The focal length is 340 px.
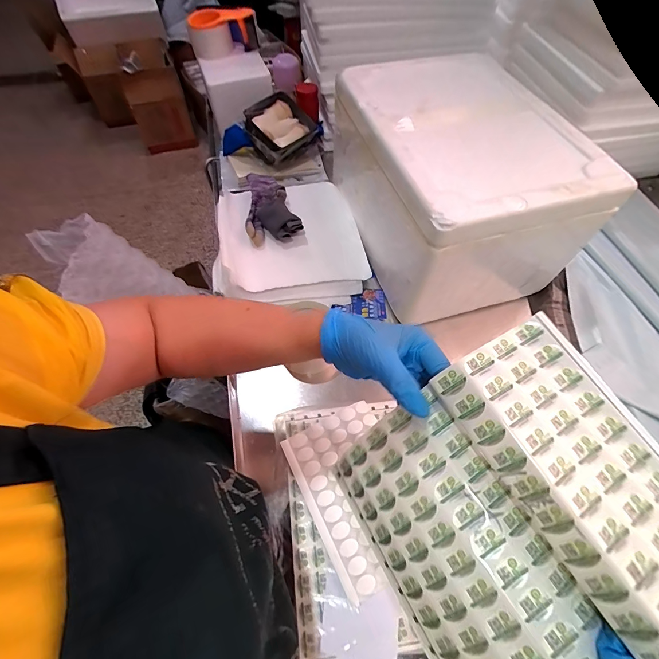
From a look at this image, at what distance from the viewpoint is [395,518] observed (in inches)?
11.03

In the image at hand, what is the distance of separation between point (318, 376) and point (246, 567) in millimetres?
354

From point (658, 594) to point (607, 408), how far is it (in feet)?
0.353

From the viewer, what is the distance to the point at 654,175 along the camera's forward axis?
884mm

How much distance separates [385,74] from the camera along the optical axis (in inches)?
23.71

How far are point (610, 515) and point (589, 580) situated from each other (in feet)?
0.134

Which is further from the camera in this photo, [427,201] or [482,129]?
[482,129]

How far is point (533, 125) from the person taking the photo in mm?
535

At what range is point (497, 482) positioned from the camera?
0.846ft

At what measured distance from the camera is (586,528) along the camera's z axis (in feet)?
0.674

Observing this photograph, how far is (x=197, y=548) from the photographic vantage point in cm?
23.1

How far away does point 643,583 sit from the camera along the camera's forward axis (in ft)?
0.639

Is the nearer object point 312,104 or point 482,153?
point 482,153

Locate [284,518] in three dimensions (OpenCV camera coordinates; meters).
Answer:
(-0.059, 0.250, 0.447)

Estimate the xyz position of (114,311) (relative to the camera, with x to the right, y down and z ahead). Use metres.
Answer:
(-0.195, -0.016, 0.308)

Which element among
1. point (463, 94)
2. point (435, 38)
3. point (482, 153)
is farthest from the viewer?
point (435, 38)

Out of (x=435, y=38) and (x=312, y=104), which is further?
(x=312, y=104)

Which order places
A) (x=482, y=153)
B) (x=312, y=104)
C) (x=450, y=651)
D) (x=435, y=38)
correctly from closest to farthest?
(x=450, y=651) → (x=482, y=153) → (x=435, y=38) → (x=312, y=104)

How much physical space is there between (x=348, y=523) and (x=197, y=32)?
40.23 inches

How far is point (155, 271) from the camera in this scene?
558 mm

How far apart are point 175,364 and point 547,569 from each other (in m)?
0.346

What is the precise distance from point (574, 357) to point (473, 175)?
0.323 m

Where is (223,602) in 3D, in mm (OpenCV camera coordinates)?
(-72, 184, 228)
